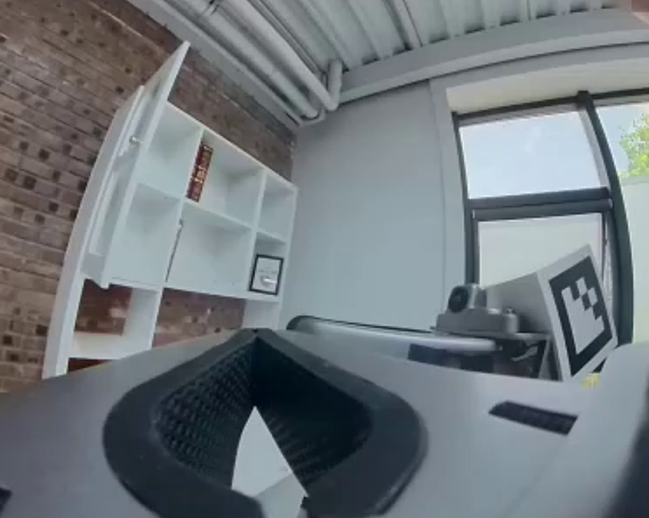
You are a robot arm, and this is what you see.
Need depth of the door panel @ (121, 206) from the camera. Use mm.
Approx. 416 mm.

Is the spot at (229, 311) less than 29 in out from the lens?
No.

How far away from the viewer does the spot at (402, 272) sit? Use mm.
Approx. 1483 mm.

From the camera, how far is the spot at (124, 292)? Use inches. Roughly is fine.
Approx. 37 in.

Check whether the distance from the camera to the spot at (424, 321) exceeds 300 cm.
No.

